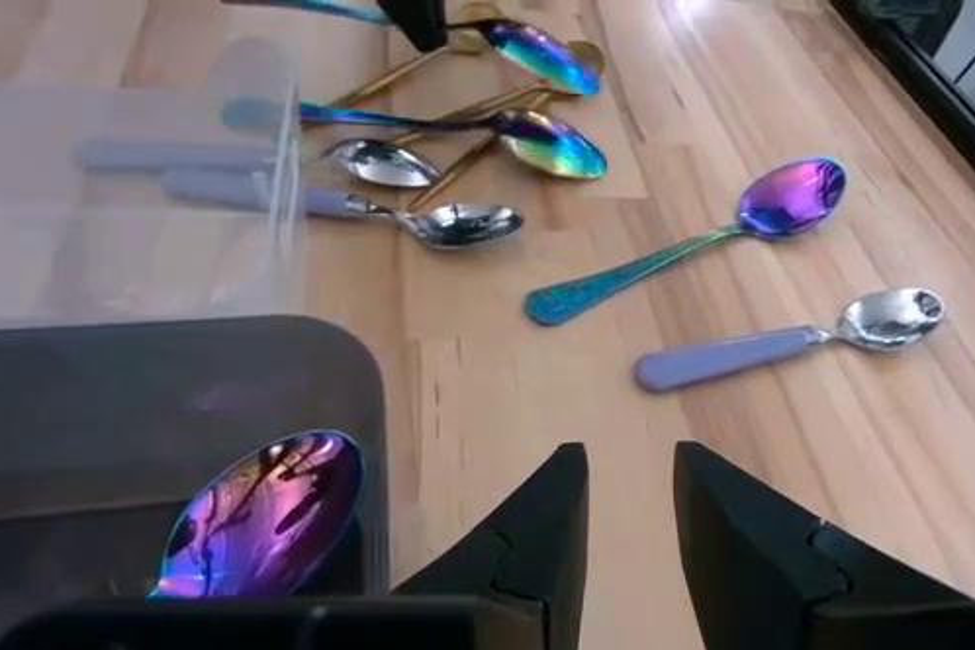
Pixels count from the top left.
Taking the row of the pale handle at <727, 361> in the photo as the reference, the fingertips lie below it.
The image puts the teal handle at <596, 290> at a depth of 29.8cm.
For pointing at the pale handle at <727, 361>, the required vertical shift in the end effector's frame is down.
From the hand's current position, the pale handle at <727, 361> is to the right.
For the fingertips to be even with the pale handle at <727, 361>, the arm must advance 16.7cm.
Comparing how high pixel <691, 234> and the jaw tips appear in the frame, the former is higher.
